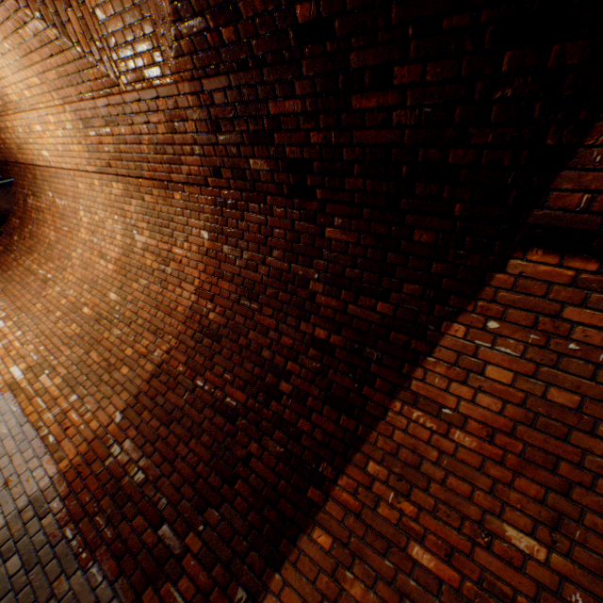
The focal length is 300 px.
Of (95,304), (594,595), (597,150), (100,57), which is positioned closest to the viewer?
(597,150)

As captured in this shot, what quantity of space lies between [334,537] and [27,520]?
259 centimetres

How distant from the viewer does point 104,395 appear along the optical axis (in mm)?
3404

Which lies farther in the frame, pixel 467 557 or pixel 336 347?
pixel 336 347

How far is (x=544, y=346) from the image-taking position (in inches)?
67.5

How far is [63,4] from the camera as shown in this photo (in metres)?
2.72

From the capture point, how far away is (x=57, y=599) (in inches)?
82.8

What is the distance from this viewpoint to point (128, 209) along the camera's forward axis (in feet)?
14.1

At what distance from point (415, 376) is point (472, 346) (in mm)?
429

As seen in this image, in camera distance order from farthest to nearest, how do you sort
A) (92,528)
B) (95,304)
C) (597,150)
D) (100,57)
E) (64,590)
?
(95,304) → (100,57) → (92,528) → (64,590) → (597,150)

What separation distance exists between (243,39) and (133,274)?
333 cm

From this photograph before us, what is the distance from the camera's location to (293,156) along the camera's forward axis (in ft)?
6.99

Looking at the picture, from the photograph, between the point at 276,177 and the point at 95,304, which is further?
the point at 95,304

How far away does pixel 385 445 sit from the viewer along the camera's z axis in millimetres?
2141

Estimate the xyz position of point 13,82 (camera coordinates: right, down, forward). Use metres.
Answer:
(-4.09, -3.12, 4.29)

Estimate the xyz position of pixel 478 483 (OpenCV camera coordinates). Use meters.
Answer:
(1.08, 1.11, 1.84)

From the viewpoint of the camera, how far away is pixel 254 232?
2893 millimetres

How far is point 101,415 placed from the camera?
126 inches

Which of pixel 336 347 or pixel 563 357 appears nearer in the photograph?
pixel 563 357

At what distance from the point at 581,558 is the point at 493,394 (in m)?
0.86

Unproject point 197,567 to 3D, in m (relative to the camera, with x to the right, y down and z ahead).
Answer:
(-0.73, 1.86, 2.11)

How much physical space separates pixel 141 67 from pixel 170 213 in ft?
4.68

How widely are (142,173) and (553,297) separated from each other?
402 cm
